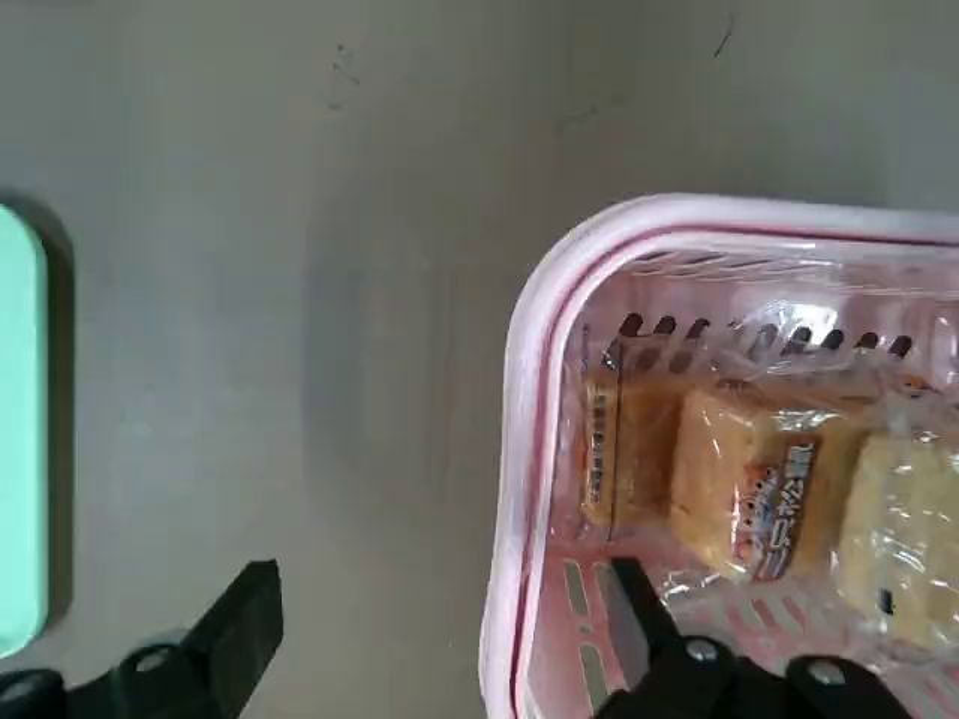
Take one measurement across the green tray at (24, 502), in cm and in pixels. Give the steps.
True size ≈ 24.8 cm
Edge pixels: (23, 223), (23, 646)
Size in the image = 646 - 223 = 423 px
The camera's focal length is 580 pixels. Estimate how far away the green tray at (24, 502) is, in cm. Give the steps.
Depth = focal length · true size / size in the image = 580 · 24.8 / 423 = 34.0 cm
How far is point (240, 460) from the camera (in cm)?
32.9
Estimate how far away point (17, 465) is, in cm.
32.8
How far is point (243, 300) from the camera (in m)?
0.315
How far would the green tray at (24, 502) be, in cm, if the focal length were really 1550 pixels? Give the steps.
Depth = focal length · true size / size in the image = 1550 · 24.8 / 423 = 90.9 cm
